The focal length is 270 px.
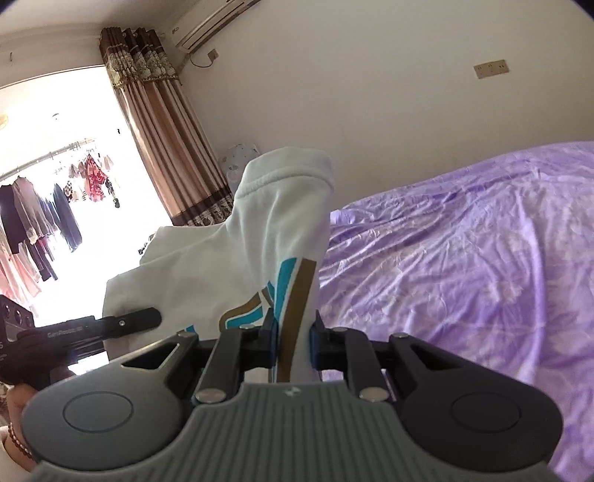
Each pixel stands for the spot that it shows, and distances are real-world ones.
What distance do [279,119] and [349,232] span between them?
4.439 ft

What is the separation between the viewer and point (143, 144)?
1529 millimetres

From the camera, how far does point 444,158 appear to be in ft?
5.039

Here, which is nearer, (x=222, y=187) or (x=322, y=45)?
(x=322, y=45)

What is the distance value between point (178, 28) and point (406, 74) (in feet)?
6.096

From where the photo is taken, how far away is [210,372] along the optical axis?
66 millimetres

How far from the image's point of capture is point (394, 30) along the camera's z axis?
1280mm

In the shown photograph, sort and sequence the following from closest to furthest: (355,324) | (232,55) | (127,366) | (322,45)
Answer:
(127,366)
(355,324)
(322,45)
(232,55)

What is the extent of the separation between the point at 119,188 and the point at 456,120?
9.141 ft

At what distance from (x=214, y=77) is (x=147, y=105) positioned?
640 mm

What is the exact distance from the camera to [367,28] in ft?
4.397

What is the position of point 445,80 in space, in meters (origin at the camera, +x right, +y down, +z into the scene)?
(0.951, -1.064, 1.309)

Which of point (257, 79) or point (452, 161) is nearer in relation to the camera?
point (452, 161)

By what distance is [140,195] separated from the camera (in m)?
2.272

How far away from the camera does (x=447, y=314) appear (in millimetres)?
452

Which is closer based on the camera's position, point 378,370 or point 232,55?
point 378,370

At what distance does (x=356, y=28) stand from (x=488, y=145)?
1.149 m

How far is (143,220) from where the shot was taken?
2.273 m

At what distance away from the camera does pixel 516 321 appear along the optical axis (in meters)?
0.340

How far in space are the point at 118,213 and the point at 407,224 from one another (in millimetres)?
2456

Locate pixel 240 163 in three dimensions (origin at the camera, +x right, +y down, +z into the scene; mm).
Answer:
(-398, -655, 2006)

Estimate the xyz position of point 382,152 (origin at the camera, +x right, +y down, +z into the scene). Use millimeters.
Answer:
(597, -656, 1710)

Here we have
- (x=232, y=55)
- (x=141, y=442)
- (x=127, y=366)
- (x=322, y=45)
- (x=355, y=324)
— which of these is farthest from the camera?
(x=232, y=55)
